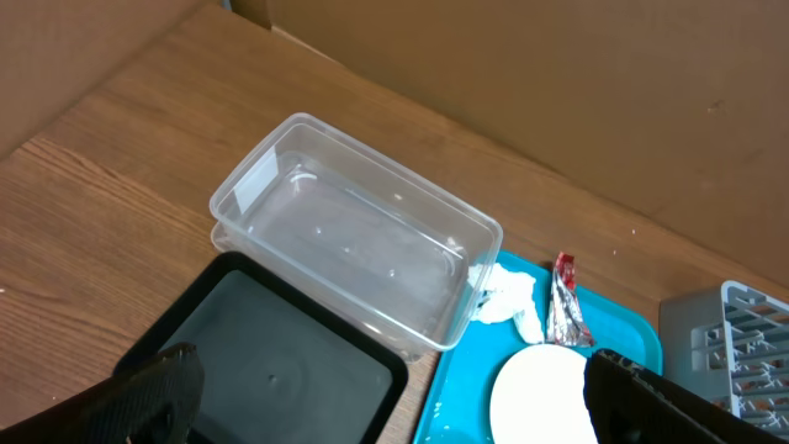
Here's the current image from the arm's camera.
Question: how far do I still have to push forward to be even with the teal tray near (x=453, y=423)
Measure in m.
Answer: 0.26 m forward.

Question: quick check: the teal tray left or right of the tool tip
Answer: Confirmed: right.

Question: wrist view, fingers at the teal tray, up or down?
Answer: Looks like down.

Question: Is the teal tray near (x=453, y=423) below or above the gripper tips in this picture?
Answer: In the picture, the teal tray near (x=453, y=423) is below the gripper tips.

